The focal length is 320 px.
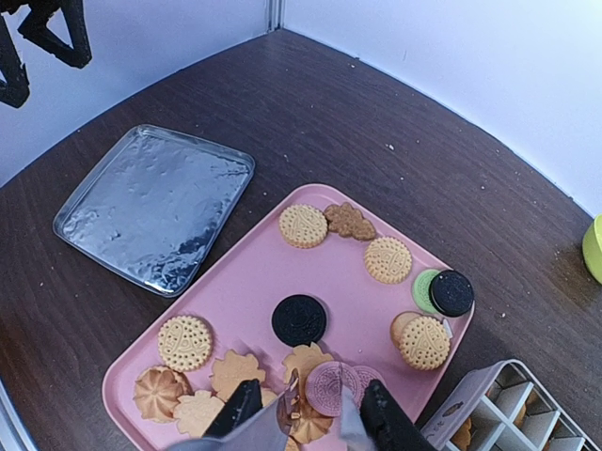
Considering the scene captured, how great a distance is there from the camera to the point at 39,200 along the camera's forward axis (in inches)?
11.97

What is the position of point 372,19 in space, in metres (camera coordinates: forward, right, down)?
(0.492, 0.121, -0.372)

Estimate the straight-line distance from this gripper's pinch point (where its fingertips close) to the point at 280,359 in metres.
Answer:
0.166

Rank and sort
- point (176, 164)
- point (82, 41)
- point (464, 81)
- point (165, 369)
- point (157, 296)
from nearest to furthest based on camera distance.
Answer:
point (82, 41), point (165, 369), point (157, 296), point (176, 164), point (464, 81)

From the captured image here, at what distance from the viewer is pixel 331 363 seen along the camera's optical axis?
0.235 m

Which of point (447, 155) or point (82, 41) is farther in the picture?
point (447, 155)

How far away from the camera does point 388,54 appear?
0.524 meters

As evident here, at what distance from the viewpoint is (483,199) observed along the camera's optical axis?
0.374 m

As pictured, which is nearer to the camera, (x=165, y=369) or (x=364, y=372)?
(x=165, y=369)

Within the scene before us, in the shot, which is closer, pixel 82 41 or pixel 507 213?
pixel 82 41

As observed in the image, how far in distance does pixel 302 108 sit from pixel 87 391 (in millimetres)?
426

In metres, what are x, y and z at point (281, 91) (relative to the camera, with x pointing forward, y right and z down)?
(0.451, -0.036, -0.197)

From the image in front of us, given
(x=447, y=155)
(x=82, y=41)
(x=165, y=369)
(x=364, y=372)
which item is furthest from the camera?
(x=447, y=155)

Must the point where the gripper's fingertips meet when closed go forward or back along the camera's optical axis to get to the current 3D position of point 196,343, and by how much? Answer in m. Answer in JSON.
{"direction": "forward", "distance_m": 0.144}

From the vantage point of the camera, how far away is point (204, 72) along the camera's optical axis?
0.470 metres

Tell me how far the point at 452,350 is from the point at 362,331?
0.281ft

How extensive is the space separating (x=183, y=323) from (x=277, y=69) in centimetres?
42.4

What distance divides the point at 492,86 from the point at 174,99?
19.74 inches

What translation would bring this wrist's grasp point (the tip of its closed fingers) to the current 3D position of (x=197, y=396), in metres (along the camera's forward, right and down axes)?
(0.117, -0.085, 0.077)

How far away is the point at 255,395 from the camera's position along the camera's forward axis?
0.085m

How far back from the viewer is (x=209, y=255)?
0.295m

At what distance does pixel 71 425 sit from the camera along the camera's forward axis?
0.186m

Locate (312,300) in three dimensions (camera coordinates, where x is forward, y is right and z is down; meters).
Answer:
(0.267, 0.006, 0.066)

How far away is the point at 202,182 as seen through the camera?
0.337 m

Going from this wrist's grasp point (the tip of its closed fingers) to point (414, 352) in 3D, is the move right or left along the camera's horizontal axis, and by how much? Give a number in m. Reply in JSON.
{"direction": "right", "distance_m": 0.089}

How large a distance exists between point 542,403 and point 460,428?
99 mm

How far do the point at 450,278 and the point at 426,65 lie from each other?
39.7 cm
